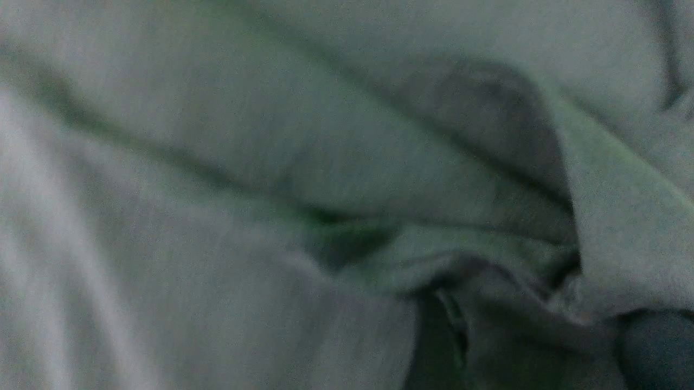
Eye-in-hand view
Checking: how far is the spot at x=287, y=125 from my camera right now?
The range from the camera to the spot at x=287, y=125 is 13.2 cm.
the depth at the shirt located at x=326, y=163?
Along the camera's viewing axis, the shirt located at x=326, y=163 is 13.1 cm out.
If you stretched a string from the spot at x=563, y=205 straight to the shirt located at x=326, y=163, how long would it be?
The estimated distance from the shirt located at x=326, y=163 to the spot at x=563, y=205 is 6.2 cm.
Checking: how far is the spot at x=276, y=356 from my camera right now?
From where the picture was taken, the spot at x=276, y=356 is about 13.1 cm away.
If I'm looking through this camera, how far away is the spot at x=563, y=205?
Relative to the camera, the spot at x=563, y=205 sits at a depth of 12.5 cm.
Camera distance of the spot at x=349, y=45?
The distance between the lens and the spot at x=349, y=45 is 13.2 cm.
